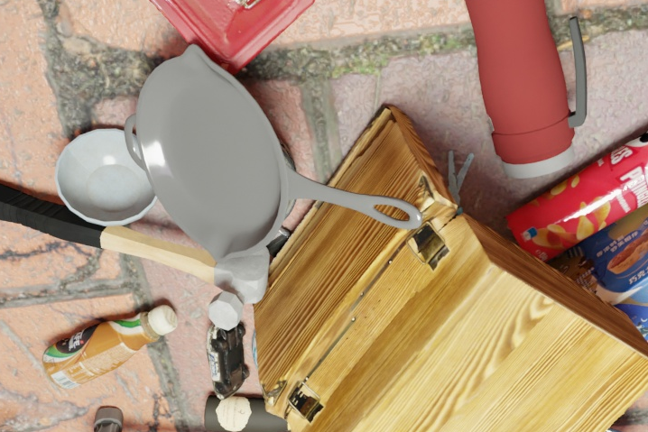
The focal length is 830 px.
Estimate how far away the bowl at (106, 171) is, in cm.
87.8
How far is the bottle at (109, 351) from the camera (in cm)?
99.0
